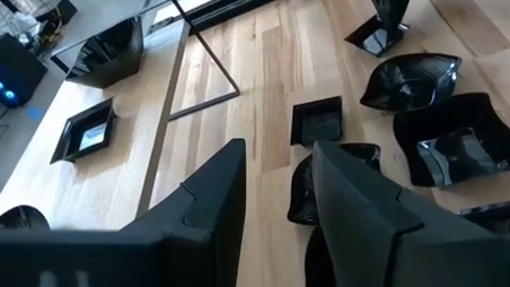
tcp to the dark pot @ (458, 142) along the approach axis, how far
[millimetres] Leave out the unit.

231

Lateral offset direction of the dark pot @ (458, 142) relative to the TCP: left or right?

right

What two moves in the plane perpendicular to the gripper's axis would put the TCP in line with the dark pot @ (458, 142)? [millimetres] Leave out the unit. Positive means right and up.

196, -113

